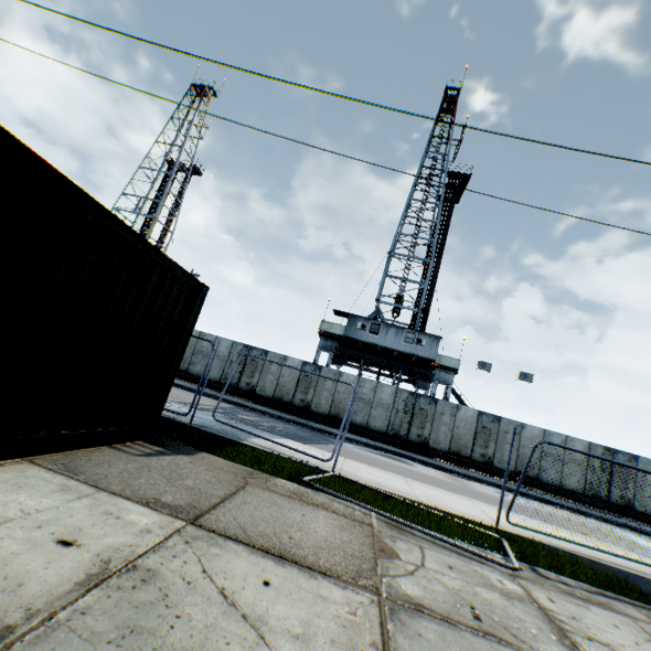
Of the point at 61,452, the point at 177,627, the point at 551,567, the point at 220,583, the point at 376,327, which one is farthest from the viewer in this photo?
the point at 376,327

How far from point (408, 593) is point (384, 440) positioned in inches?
717

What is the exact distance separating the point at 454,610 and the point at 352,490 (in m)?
3.75

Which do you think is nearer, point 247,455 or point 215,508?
point 215,508

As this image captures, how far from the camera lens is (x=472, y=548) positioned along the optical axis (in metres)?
5.30

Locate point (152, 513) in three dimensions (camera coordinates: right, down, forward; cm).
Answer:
(-176, 194, 363)

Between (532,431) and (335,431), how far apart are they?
11449mm

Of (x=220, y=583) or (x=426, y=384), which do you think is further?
(x=426, y=384)

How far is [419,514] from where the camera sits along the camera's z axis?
22.4ft

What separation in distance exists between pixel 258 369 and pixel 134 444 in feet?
56.1

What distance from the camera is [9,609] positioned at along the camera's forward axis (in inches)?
78.7

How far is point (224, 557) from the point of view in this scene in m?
3.20

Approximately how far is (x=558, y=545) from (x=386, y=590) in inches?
258

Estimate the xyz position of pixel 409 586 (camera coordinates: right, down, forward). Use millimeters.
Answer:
(884, 2741, 3717)

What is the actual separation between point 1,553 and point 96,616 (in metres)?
0.90

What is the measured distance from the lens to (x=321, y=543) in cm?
414

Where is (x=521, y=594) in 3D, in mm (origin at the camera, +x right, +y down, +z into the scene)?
(2425, 3343, 4399)

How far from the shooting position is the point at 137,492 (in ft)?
13.2

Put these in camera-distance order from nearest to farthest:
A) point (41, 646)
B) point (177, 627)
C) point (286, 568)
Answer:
1. point (41, 646)
2. point (177, 627)
3. point (286, 568)

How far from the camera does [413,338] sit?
25990 millimetres

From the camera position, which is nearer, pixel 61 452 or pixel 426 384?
pixel 61 452

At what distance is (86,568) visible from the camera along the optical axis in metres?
2.52

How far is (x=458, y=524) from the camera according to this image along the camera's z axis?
22.2 ft
